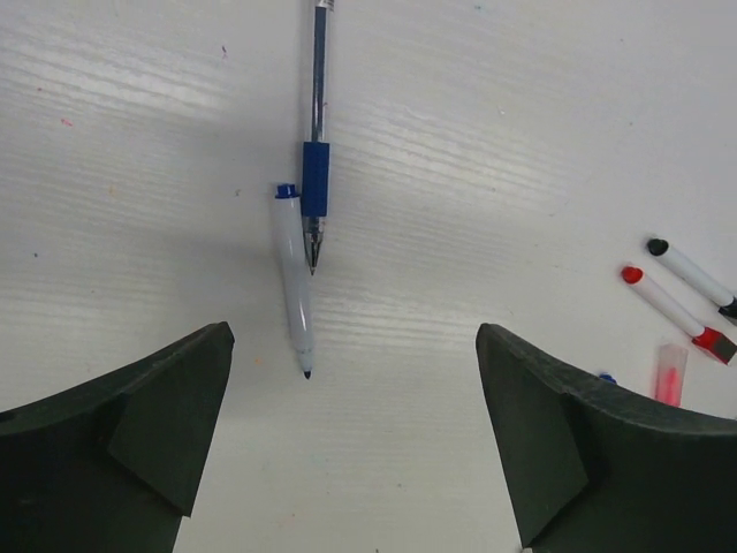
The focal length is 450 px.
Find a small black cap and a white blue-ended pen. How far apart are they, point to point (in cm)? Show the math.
Small black cap: pixel (659, 247), depth ≈ 23.8 cm
White blue-ended pen: pixel (295, 271), depth ≈ 19.3 cm
Gap across the image ≈ 18.7 cm
Depth gap = 23.8 - 19.3 = 4.5 cm
Total distance = √(gap across the image² + depth gap²) = √(18.7² + 4.5²) = 19.2 cm
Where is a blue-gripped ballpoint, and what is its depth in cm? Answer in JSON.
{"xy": [316, 150], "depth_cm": 17.5}
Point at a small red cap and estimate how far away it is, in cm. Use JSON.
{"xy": [633, 275], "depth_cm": 23.8}
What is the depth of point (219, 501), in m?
0.216
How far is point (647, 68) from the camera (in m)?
0.212
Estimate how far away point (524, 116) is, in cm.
20.2
